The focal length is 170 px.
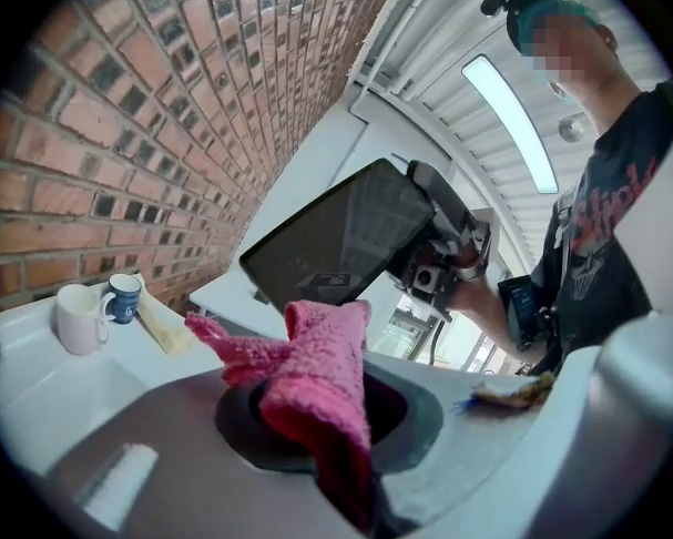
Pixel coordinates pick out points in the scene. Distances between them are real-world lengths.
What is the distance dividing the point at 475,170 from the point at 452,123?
573 millimetres

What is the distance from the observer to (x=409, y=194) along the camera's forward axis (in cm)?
11.0

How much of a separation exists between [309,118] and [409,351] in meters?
2.692

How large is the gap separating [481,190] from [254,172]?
2321 mm

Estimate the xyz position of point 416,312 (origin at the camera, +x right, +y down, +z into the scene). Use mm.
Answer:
(1000, 543, 1955)

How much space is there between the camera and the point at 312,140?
44.51 inches

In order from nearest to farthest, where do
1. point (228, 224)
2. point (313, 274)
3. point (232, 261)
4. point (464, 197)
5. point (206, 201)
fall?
1. point (313, 274)
2. point (206, 201)
3. point (228, 224)
4. point (232, 261)
5. point (464, 197)

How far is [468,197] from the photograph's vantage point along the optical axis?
166.7 cm

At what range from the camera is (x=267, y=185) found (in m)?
1.027

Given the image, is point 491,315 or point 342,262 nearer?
point 342,262

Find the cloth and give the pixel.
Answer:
(319,369)

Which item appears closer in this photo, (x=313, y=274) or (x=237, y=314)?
(x=313, y=274)

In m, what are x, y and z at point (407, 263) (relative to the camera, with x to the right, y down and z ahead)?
(0.089, -0.007, 0.199)

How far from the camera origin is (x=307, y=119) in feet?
2.896

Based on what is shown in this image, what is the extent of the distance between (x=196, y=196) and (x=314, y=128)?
1.179m

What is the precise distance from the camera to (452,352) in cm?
223.8

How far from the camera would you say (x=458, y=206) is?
12.4 cm

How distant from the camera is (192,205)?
1.431ft
